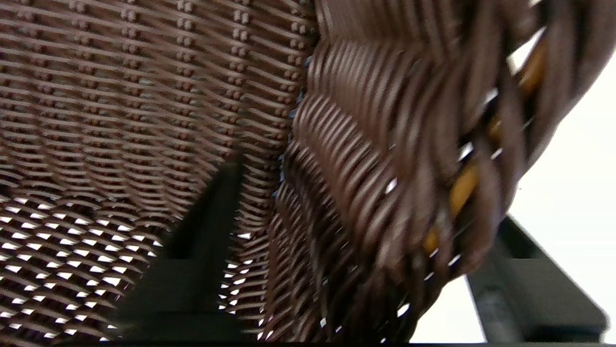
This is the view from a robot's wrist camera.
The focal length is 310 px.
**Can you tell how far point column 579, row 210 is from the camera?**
Depth: 0.216 meters.

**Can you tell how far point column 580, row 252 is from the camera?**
Depth: 0.232 meters.

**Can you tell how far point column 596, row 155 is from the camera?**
Depth: 0.197 meters.

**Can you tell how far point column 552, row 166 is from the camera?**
Depth: 0.202 meters.

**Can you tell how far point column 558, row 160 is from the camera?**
Depth: 0.200 meters.

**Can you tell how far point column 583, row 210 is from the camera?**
Depth: 0.216 meters.

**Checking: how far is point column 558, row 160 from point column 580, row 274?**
~0.109 meters

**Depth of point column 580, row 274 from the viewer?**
Roughly 0.242 meters.

